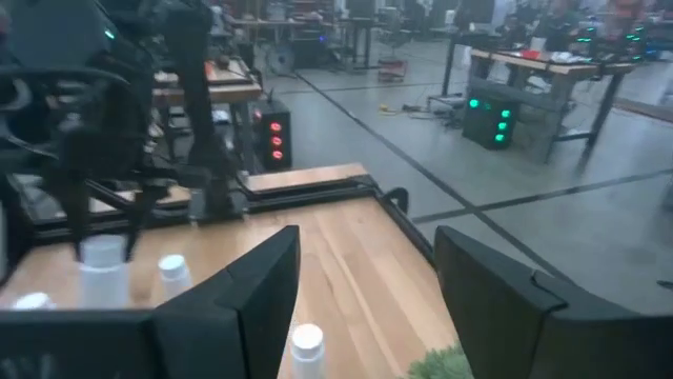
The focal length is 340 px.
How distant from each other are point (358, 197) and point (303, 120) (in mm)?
3412

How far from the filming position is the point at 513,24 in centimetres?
362.7

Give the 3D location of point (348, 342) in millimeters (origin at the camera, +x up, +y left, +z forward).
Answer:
(-222, -19, 482)

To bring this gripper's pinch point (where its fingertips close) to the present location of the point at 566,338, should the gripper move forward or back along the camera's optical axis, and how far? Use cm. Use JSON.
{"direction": "back", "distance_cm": 5.6}

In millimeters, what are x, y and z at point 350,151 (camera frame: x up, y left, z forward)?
(351, -153, 3337)

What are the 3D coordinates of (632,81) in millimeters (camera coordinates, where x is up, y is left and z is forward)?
(1228, -3478, 3922)

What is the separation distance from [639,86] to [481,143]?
209.3 cm

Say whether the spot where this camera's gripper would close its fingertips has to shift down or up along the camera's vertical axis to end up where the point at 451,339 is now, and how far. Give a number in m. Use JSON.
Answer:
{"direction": "down", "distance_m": 0.202}

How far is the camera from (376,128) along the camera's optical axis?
3.907 meters

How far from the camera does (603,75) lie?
115.22 inches

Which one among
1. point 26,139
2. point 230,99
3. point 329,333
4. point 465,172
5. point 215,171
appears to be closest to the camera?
point 26,139

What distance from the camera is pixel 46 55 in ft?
0.826

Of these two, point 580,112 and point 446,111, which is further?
point 446,111

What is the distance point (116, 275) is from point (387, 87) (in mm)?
5431

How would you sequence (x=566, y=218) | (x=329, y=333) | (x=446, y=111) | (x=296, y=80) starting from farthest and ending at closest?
(x=296, y=80)
(x=446, y=111)
(x=566, y=218)
(x=329, y=333)

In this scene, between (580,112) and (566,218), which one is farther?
(580,112)

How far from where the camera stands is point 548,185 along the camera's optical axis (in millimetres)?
2768

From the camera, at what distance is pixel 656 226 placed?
7.498ft

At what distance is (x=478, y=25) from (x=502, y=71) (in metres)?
0.678

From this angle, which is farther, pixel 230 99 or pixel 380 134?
pixel 380 134

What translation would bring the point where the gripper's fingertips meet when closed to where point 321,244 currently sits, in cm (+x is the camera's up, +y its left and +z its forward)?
(-9.7, 3.8, 56.9)

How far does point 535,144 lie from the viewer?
330.8 centimetres

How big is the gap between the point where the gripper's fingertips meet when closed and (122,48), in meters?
0.284

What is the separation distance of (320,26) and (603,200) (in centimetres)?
428.9

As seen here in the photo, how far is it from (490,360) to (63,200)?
0.367 metres

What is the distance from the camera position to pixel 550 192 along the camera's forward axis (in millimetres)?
2681

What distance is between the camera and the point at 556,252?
6.674 ft
